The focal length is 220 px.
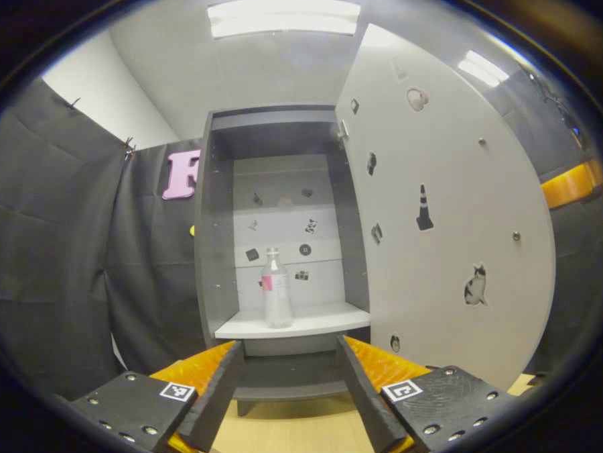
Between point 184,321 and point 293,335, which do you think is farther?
point 184,321

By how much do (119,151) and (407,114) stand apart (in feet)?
5.104

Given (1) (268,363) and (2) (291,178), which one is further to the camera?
(2) (291,178)

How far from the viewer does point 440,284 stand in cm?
20.0

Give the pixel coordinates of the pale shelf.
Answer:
(291,321)

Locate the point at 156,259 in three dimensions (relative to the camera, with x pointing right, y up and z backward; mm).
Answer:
(-702, -176, -857)

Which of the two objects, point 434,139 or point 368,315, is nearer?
point 434,139

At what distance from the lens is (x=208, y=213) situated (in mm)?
487

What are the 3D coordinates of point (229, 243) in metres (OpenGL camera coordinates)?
(-0.233, -0.063, -0.663)

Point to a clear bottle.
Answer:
(277, 288)

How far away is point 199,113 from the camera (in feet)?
7.059

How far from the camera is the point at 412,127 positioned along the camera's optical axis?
22.4 centimetres

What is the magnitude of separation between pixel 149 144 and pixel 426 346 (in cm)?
265.7

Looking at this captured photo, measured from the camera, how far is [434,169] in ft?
0.662

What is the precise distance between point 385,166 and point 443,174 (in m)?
0.146

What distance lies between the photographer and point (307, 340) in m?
0.597

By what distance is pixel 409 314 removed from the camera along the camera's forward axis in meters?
0.261

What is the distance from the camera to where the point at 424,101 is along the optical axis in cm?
18.0

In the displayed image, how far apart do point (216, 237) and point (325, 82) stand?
2420 millimetres

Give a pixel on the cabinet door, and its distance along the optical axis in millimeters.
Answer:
(445,223), 195 millimeters

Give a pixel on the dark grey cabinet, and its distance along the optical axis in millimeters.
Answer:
(215,223), 532 millimeters
